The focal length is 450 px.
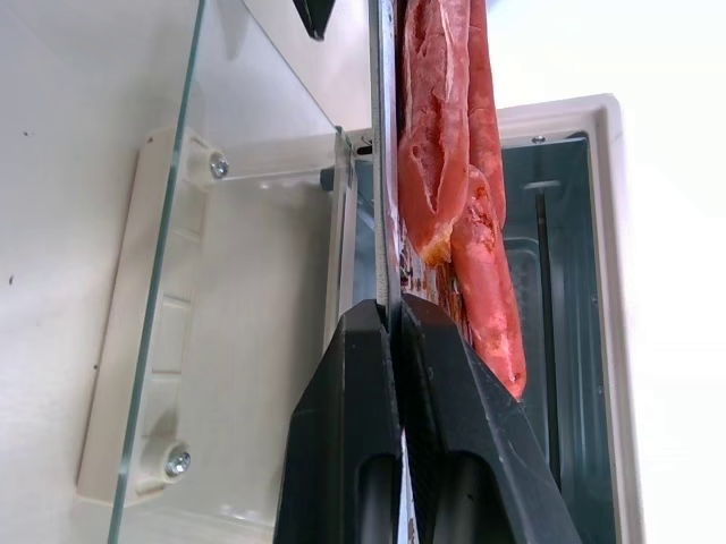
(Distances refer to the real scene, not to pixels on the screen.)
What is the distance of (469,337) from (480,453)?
0.237 ft

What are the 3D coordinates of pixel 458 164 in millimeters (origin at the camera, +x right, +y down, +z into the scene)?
(23, -24, 98)

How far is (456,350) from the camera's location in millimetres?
71

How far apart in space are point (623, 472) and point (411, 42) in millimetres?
210

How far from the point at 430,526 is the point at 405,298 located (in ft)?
0.127

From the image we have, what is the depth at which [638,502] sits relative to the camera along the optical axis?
20.1 cm

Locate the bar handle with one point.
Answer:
(136, 340)

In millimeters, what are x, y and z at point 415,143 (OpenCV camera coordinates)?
(13, -28, 97)

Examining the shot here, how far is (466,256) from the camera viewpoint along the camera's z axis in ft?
0.391

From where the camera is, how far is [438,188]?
95 millimetres

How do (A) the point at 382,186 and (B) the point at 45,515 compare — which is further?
(B) the point at 45,515

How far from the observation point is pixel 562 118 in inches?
9.24

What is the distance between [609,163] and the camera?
8.80 inches

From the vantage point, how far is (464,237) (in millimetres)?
117

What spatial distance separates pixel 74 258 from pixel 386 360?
130 mm

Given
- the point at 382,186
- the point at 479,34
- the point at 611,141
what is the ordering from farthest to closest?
the point at 611,141
the point at 479,34
the point at 382,186

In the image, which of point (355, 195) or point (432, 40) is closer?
point (432, 40)

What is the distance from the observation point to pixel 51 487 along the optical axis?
140mm
